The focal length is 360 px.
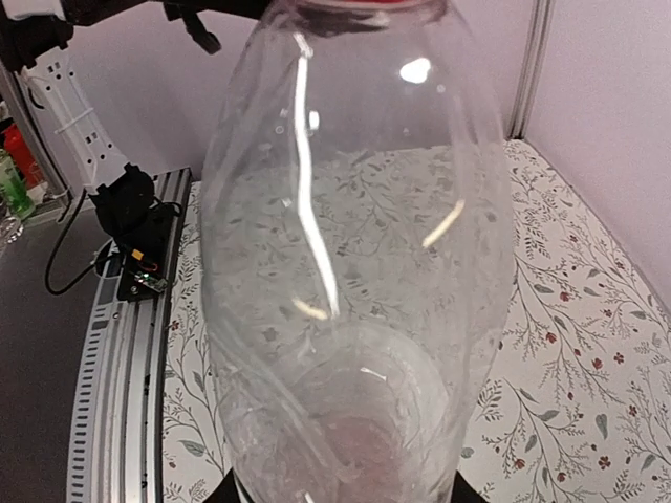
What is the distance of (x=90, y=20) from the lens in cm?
16.2

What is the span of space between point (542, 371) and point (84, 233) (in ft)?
2.473

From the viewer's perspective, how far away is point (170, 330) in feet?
1.364

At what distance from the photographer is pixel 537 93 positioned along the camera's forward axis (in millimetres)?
611

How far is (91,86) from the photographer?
1.625ft

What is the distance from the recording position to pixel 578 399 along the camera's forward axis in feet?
1.068

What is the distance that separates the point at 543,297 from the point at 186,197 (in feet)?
1.955

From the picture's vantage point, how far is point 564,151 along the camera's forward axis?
57.9cm

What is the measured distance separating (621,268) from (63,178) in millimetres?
1051

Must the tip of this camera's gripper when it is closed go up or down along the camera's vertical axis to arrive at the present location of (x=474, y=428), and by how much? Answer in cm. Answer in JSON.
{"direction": "down", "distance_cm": 13.4}

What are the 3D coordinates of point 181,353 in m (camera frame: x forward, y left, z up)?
(0.393, 0.187, -0.126)

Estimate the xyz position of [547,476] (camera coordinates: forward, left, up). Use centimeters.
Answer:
(27.5, -21.9, -23.6)

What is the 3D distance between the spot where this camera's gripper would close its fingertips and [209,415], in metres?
0.313

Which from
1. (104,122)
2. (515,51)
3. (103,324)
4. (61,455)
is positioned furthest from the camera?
(515,51)

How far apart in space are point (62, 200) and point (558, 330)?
0.924m

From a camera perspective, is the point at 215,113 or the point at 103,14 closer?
the point at 103,14

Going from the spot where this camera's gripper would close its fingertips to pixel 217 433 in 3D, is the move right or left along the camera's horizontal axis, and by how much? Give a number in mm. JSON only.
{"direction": "left", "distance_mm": 127}

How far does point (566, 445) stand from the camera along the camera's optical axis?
11.52 inches

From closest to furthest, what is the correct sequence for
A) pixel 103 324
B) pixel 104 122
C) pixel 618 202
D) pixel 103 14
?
pixel 103 14 < pixel 103 324 < pixel 618 202 < pixel 104 122

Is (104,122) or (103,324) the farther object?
(104,122)

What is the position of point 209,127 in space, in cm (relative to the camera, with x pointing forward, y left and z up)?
(62.2, 24.1, 23.1)

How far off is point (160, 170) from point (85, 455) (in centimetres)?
54.7

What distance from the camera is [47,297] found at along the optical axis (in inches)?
17.78

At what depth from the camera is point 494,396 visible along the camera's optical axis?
13.53 inches

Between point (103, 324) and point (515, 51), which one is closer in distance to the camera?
point (103, 324)

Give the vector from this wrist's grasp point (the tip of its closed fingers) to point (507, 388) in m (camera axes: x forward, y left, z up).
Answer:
(0.255, -0.190, -0.103)

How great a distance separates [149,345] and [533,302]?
50.0 centimetres
